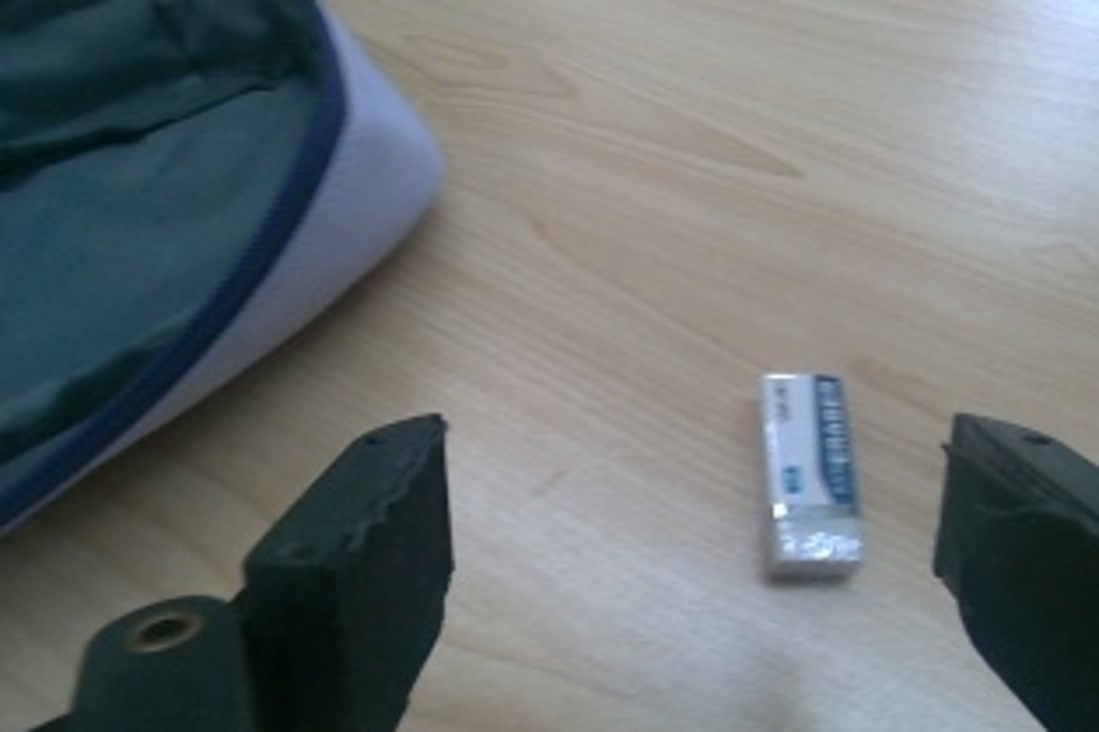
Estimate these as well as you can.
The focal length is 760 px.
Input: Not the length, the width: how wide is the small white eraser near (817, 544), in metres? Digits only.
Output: 0.018
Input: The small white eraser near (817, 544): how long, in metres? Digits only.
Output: 0.043
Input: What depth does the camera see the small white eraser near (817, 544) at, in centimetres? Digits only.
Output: 14.8
